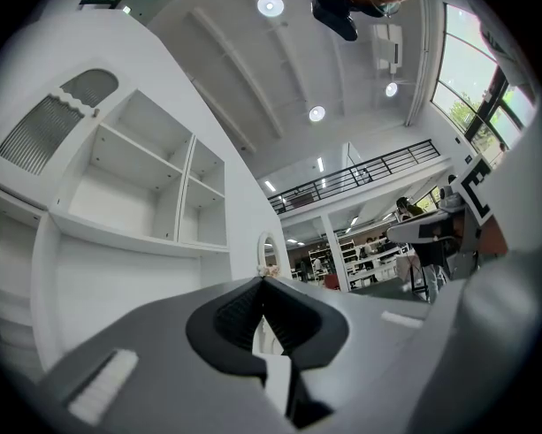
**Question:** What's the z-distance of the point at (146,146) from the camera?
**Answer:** Approximately 0.52 m.

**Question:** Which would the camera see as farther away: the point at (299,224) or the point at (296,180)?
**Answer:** The point at (296,180).

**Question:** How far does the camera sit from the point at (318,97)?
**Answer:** Approximately 3.83 m.

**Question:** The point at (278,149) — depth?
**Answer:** Approximately 5.29 m.

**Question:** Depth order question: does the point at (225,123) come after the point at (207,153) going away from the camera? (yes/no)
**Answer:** Yes.

